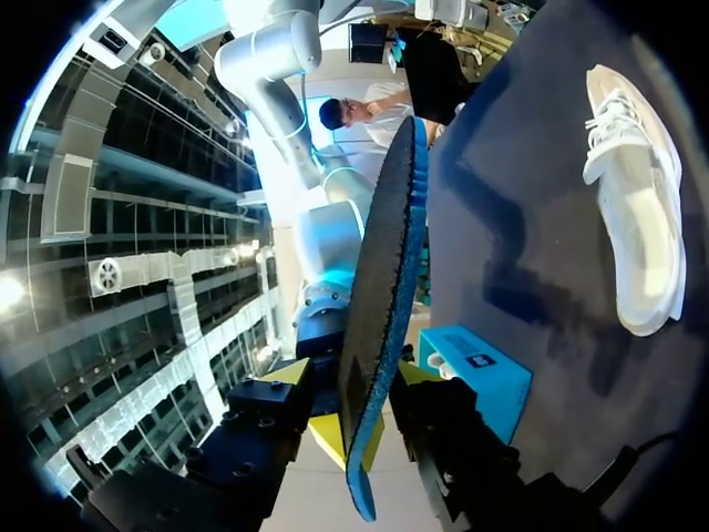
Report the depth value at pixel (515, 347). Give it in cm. It's about 38.4 cm away.
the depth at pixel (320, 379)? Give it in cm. I'd estimate 17.1 cm.
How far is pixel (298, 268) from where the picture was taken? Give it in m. I'd say 2.427 m.
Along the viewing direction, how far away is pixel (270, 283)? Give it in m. Estimated at 7.148 m.
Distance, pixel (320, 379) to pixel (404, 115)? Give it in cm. 148.2 cm
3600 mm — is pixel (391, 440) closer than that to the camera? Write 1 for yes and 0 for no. 1
